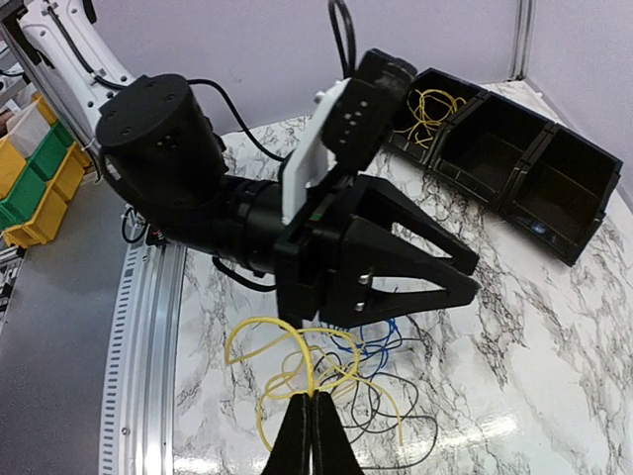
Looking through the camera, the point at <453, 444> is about 0.28m away.
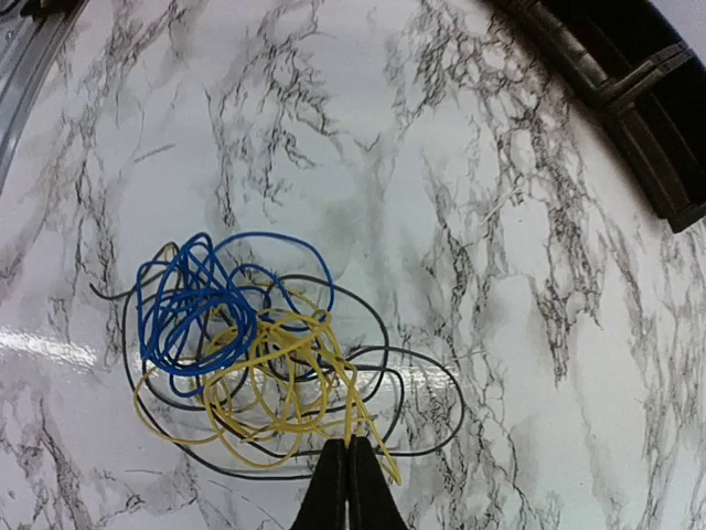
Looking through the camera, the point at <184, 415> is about 0.18m away.
